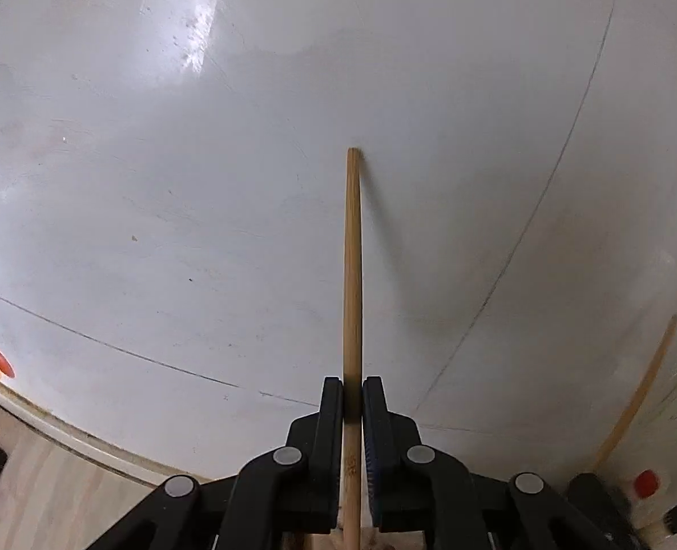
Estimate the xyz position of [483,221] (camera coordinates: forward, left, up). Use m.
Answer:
(0.140, -0.062, 0.024)

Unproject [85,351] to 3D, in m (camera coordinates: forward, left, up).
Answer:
(0.206, 0.188, -0.052)

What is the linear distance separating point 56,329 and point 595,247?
13.73 inches

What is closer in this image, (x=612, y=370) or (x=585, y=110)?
(x=585, y=110)

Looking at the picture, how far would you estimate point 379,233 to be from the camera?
14.7 cm

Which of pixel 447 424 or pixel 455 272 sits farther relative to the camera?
pixel 447 424

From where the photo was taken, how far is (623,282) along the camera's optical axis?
148 mm

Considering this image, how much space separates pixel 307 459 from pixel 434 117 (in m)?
0.121

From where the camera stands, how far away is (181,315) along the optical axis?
0.178m

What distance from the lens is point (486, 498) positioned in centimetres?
5.7

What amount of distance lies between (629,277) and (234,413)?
0.871ft

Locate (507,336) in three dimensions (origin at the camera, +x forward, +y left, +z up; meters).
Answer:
(0.172, -0.091, -0.032)

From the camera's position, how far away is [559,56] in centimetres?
9.9

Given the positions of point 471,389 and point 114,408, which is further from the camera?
point 114,408

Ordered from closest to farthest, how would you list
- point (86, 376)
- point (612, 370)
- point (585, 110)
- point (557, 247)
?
point (585, 110), point (557, 247), point (612, 370), point (86, 376)

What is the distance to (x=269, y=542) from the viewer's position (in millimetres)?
45

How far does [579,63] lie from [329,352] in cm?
18.6

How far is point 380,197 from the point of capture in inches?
5.47

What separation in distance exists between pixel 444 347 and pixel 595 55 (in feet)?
0.539

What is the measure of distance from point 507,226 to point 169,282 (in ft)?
0.545

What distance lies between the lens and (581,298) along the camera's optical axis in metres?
0.156

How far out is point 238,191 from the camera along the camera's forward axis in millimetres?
141

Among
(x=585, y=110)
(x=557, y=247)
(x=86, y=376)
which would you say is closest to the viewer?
(x=585, y=110)
